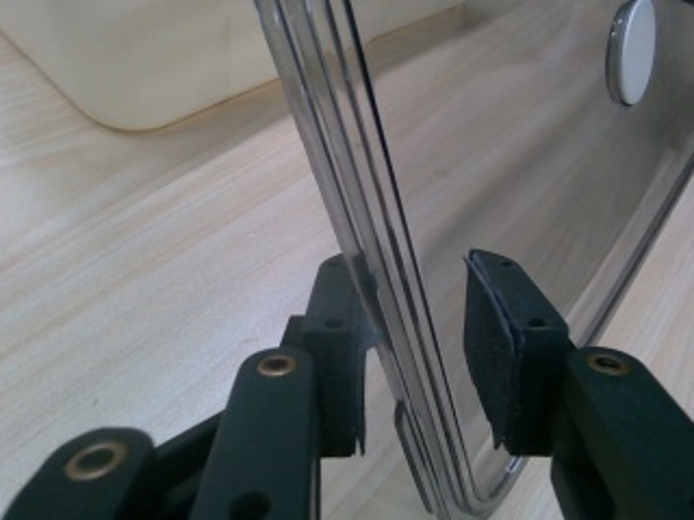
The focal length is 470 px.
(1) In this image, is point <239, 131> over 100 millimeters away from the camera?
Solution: yes
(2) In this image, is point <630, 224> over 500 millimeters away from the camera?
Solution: no
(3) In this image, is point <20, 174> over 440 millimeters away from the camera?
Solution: no
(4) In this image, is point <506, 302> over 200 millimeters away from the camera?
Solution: no
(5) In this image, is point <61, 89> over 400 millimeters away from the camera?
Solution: no
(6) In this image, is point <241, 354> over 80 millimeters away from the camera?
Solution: yes
